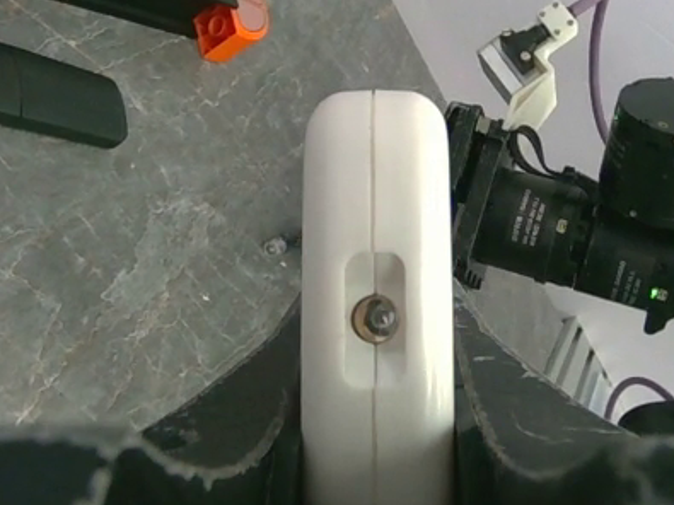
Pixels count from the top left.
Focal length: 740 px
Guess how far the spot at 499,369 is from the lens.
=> around 96 mm
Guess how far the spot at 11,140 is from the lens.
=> around 326 mm
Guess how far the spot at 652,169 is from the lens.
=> around 334 mm
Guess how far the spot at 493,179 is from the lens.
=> around 387 mm
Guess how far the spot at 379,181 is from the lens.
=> around 84 mm
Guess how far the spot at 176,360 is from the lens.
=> around 352 mm
